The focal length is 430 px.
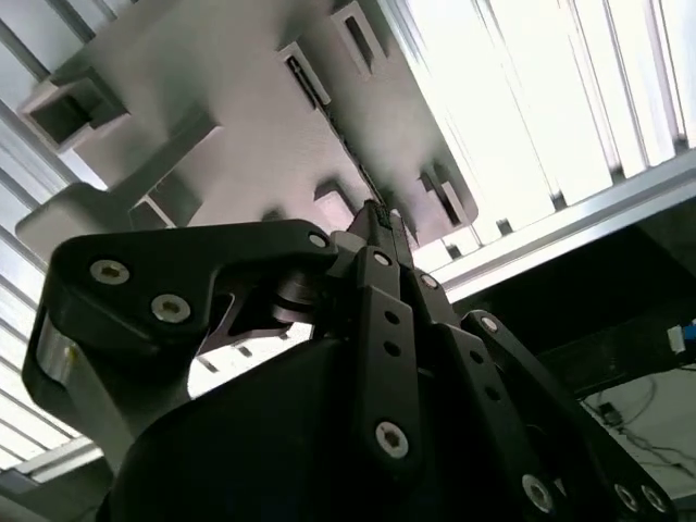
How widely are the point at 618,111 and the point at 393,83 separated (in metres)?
0.141

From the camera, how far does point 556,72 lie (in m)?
0.250

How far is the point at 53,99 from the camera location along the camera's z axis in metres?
0.233

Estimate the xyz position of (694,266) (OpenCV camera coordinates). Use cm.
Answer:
(97.2, 2.7, 119.0)

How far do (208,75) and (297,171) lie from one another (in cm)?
7.6

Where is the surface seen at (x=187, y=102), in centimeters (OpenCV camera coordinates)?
(-9.5, -9.3, 25.7)

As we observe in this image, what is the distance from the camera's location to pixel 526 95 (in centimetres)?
25.7

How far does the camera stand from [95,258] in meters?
0.075

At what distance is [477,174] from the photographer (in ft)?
0.937

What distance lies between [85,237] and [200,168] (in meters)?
0.212

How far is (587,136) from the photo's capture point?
0.270m

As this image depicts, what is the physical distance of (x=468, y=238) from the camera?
0.313m

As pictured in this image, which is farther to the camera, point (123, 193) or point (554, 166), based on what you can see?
point (554, 166)

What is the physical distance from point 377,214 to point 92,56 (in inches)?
8.06

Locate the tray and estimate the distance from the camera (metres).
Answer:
(216,99), 0.256 metres

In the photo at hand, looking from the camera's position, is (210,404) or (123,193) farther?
(123,193)

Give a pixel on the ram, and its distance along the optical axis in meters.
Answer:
[332,125], 0.247 meters

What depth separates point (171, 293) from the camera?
0.252 ft

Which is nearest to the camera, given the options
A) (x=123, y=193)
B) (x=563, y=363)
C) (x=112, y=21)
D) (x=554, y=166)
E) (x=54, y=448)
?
(x=123, y=193)
